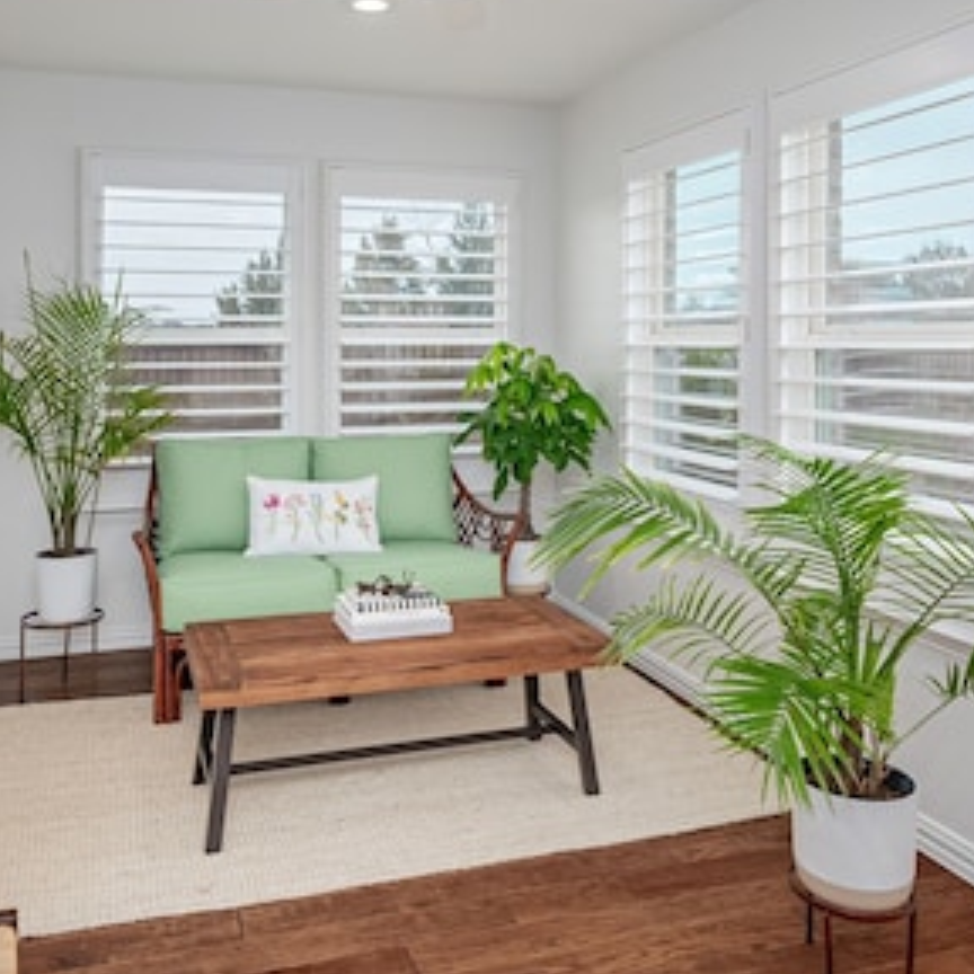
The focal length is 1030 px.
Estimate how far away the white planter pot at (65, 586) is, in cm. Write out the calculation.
Edges: (65, 552), (65, 625)
Actual size ≈ 29.9 cm
Apparent size = 625 - 552 = 73 px
Depth = focal length × actual size / apparent size = 1030 × 29.9 / 73 = 421.9 cm
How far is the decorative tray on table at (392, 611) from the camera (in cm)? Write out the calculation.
Edges: (332, 616), (449, 604)
Actual size ≈ 38.0 cm
Apparent size = √((449 - 332)² + (616 - 604)²) = 118 px
Depth = focal length × actual size / apparent size = 1030 × 38.0 / 118 = 331.7 cm
